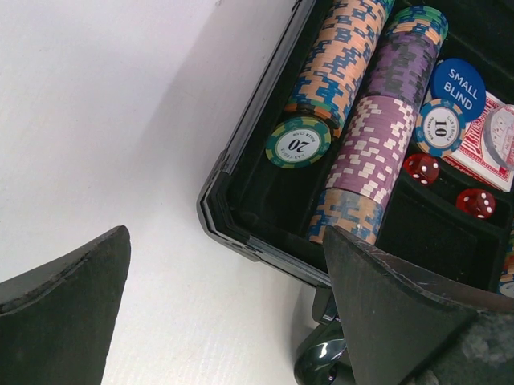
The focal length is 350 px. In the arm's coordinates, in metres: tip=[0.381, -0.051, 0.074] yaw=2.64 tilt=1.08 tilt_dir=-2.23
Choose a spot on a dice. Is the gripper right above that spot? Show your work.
Dice: at (421, 166)
Where the gripper would land: (211, 238)
Offset right in the picture ~ 0.150 m
Offset up in the picture ~ 0.051 m
Picture right, in the arm's axes = (cos(yaw), sin(yaw)) = (cos(2.64), sin(2.64)) = (-0.877, 0.481)
Picture up, in the arm's axes = (-sin(yaw), cos(yaw)) = (-0.481, -0.877)
Move = offset right * picture right + offset up * picture up = 0.150 * (-0.877, 0.481) + 0.051 * (-0.481, -0.877) = (-0.156, 0.027) m
Goal = tip + move = (0.381, -0.051) + (-0.156, 0.027) = (0.225, -0.024) m
Distance to move = sqrt((-0.156)**2 + 0.027**2) = 0.158 m
Lined up (within 0.02 m)? 0.158 >= 0.02, so no
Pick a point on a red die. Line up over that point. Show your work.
Red die: at (475, 200)
Where the gripper would land: (211, 238)
Offset right in the picture ~ 0.199 m
Offset up in the picture ~ 0.029 m
Picture right, in the arm's axes = (cos(yaw), sin(yaw)) = (cos(2.64), sin(2.64)) = (-0.877, 0.481)
Picture up, in the arm's axes = (-sin(yaw), cos(yaw)) = (-0.481, -0.877)
Move = offset right * picture right + offset up * picture up = 0.199 * (-0.877, 0.481) + 0.029 * (-0.481, -0.877) = (-0.188, 0.070) m
Goal = tip + move = (0.381, -0.051) + (-0.188, 0.070) = (0.193, 0.019) m
Distance to move = sqrt((-0.188)**2 + 0.070**2) = 0.201 m
Already lined up (within 0.02 m)? 0.201 >= 0.02, so no
